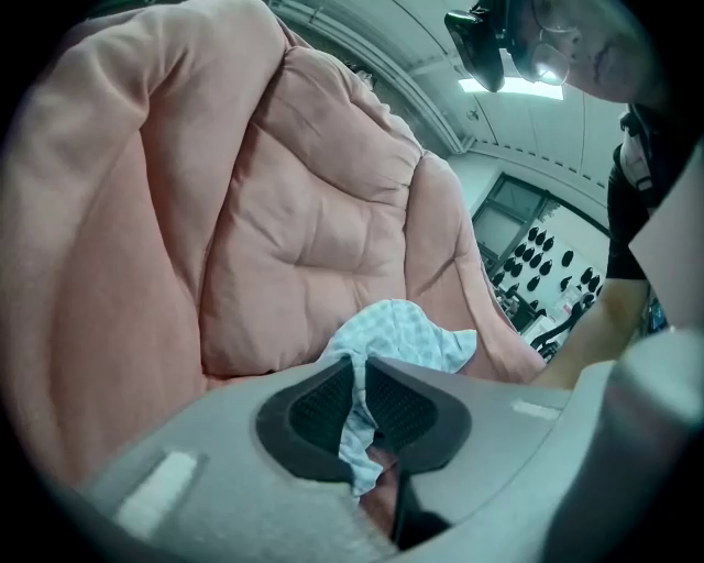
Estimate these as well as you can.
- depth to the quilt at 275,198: 19.5 centimeters
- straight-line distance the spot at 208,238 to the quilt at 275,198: 10.2 centimeters
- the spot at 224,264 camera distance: 15.3 centimeters
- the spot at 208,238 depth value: 12.5 centimeters
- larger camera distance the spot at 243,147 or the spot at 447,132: The spot at 447,132
